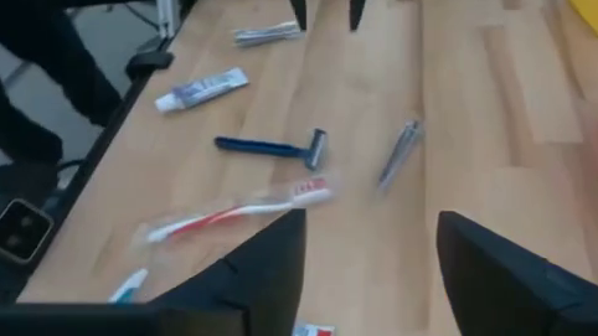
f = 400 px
### Is the target, the toothpaste tube at 209,87, left or right of where the fingers are?
left

### Is the target, the slim blue handle, left or right of where the fingers are?
left

### find the forward offset of the toothpaste tube at 209,87 from the fingertips along the gripper's axis
347 millimeters

### How far does the arm still need to advance before the fingertips are even with the slim blue handle?
277 millimeters

